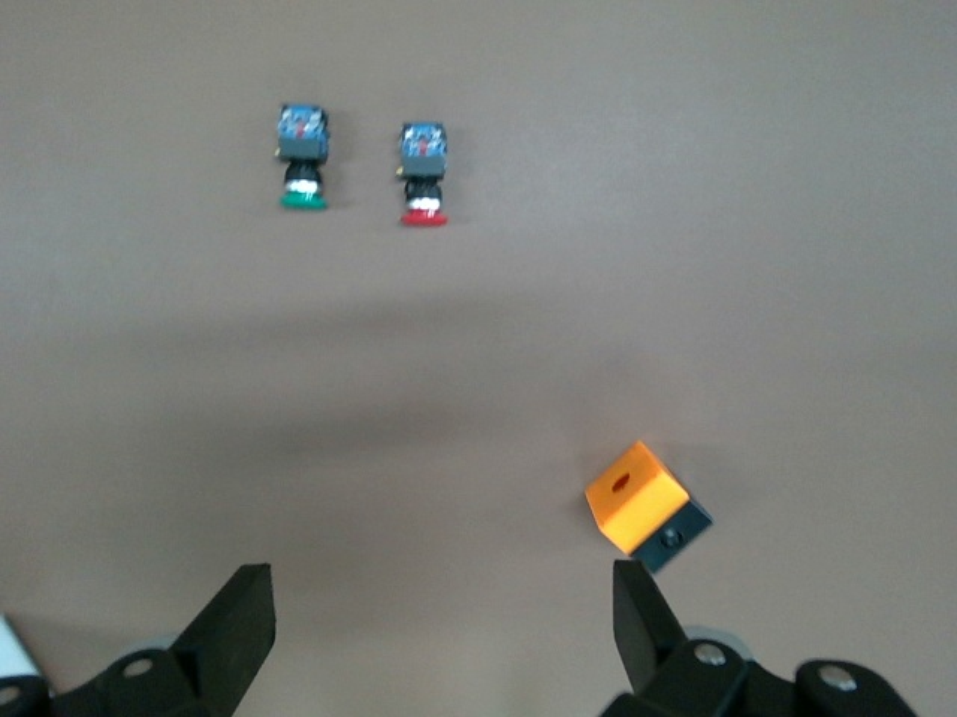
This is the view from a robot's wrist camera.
Tell me the distance between the red button at column 425, row 218 and the green-capped button at column 302, row 157. Measure in centimetres. No need to be exact. Say it as you would aloud.
Eleven centimetres.
Looking at the picture, what's the actual width of the orange block at column 646, row 507 (centimetres)? No need to be exact. Say it as you would aloud.
Nine centimetres.
